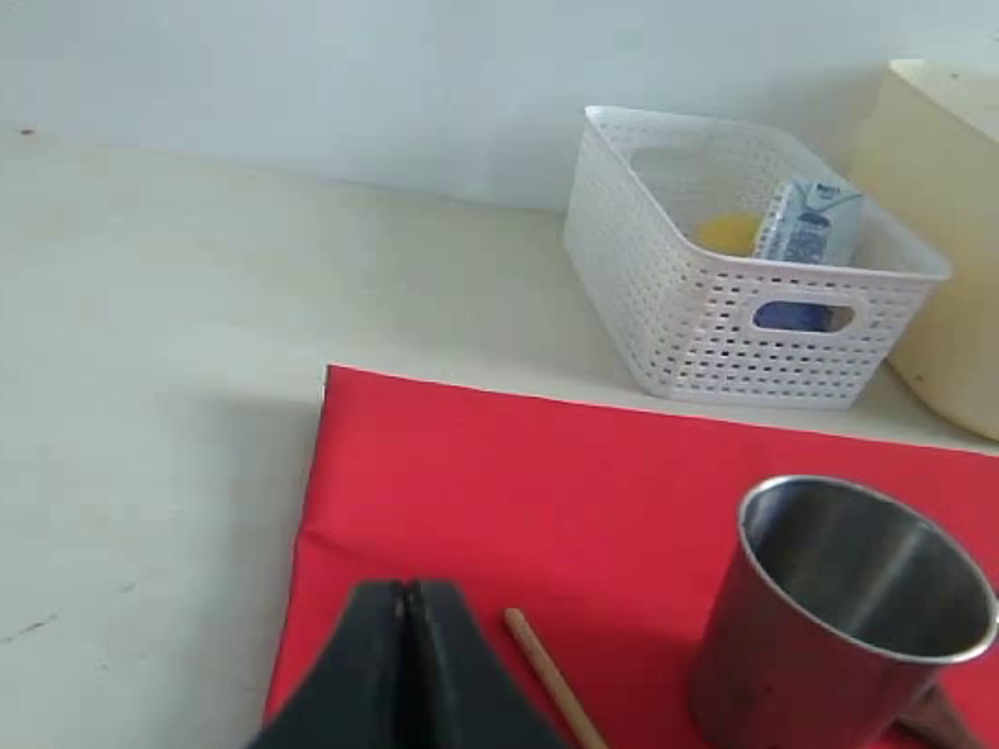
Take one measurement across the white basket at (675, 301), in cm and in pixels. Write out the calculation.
Physical size ≈ 22.0 cm
Opposite edges: (565, 241), (930, 290)
Size in pixels = sqrt((930 - 565)^2 + (290 - 241)^2) = 368 px
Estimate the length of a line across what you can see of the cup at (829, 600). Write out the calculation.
Physical size ≈ 10.0 cm
Opposite edges: (692, 712), (928, 521)
Size in pixels = sqrt((928 - 692)^2 + (712 - 521)^2) = 304 px
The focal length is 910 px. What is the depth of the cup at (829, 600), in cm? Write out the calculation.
Depth = focal length * physical size / size in pixels = 910 * 10.0 / 304 = 29.9 cm
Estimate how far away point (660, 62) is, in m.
0.61
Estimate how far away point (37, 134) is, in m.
0.65
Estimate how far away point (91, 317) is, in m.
0.47
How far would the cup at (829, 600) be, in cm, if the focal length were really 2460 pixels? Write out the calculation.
Depth = focal length * physical size / size in pixels = 2460 * 10.0 / 304 = 80.9 cm
